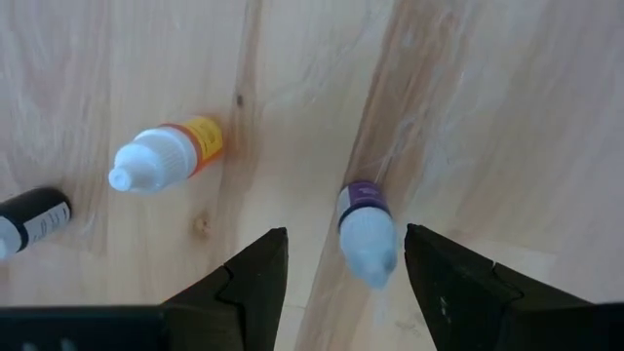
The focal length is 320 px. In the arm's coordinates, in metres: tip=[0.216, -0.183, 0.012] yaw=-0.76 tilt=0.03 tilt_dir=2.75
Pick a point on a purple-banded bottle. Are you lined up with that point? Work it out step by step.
Purple-banded bottle: at (368, 229)
Spot straight below the gripper: (343, 233)
Offset right in the picture ≈ 0.008 m
Offset up in the picture ≈ 0.005 m
Picture right, in the arm's axes = (cos(yaw), sin(yaw)) = (cos(-0.76), sin(-0.76)) = (0.725, -0.689)
Picture up, in the arm's axes = (-sin(yaw), cos(yaw)) = (0.689, 0.725)
Move = offset right × picture right + offset up × picture up = 0.008 × (0.725, -0.689) + 0.005 × (0.689, 0.725) = (0.009, -0.002) m
New position = tip + move = (0.216, -0.183) + (0.009, -0.002) = (0.225, -0.185) m
Length of the move = √(0.009² + (-0.002)²) = 0.009 m
Lined up (within 0.02 m)? 0.009 < 0.02, so yes
